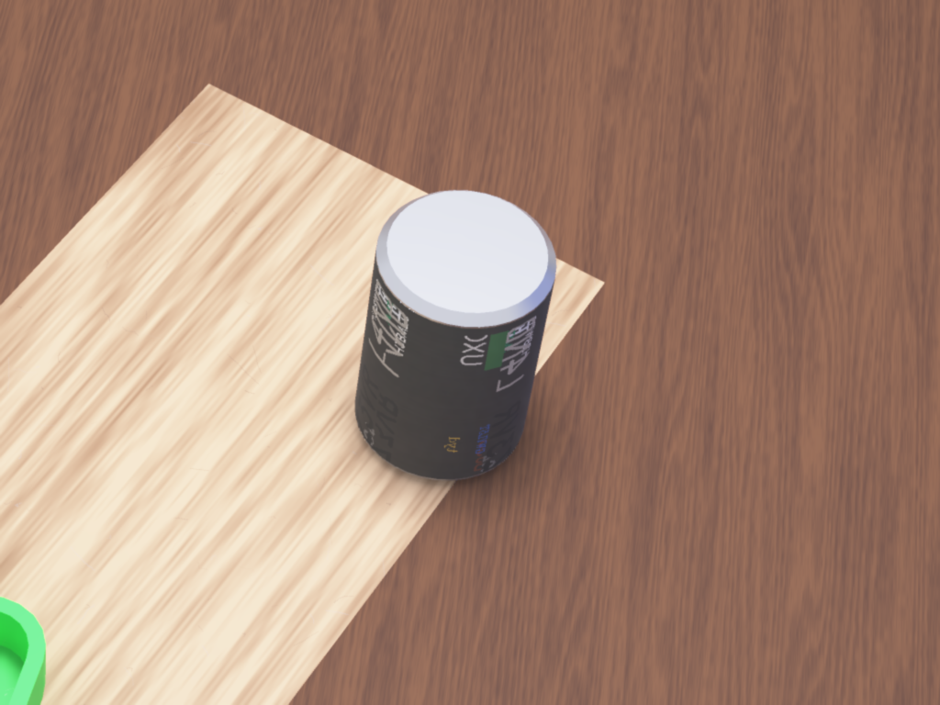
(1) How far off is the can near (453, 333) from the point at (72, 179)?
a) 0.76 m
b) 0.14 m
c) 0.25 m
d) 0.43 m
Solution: c) 0.25 m
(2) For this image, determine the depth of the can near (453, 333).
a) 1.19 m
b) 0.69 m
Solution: a) 1.19 m
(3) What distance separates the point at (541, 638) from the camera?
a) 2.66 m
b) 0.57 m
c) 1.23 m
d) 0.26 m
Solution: c) 1.23 m
